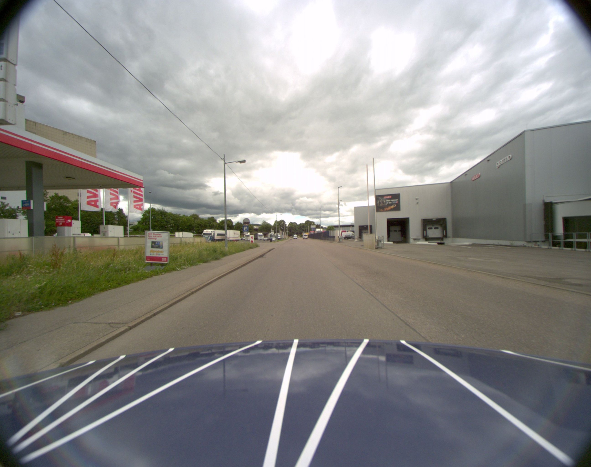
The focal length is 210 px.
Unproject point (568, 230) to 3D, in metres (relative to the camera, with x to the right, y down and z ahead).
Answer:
(19.82, -0.39, 15.14)

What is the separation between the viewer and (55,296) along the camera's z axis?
4506 millimetres

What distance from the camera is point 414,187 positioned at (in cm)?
3548

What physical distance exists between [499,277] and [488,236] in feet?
71.2

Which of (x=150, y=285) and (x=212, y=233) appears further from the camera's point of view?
(x=212, y=233)

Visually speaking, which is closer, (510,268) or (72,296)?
(72,296)

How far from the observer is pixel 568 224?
1492cm

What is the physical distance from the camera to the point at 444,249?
17581mm

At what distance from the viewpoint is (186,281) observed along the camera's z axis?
7416mm

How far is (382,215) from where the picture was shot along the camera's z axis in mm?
37365

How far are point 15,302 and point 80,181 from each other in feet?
42.6

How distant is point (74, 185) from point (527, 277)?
24086mm

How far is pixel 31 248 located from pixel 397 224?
46.4 metres

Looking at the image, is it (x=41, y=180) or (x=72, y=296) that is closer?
(x=72, y=296)

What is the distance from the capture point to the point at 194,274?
28.0 ft

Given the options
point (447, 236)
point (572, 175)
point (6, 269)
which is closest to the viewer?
point (6, 269)

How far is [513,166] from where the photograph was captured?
1827 centimetres

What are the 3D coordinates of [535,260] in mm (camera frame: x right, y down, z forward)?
(12395, 1260, 10747)

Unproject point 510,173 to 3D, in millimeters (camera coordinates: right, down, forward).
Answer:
(19309, -5631, 18702)

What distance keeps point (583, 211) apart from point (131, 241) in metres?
30.1

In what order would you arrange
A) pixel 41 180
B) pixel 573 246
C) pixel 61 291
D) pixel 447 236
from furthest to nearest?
pixel 447 236
pixel 573 246
pixel 41 180
pixel 61 291

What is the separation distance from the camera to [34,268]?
703cm

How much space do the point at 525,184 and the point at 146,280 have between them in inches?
1038
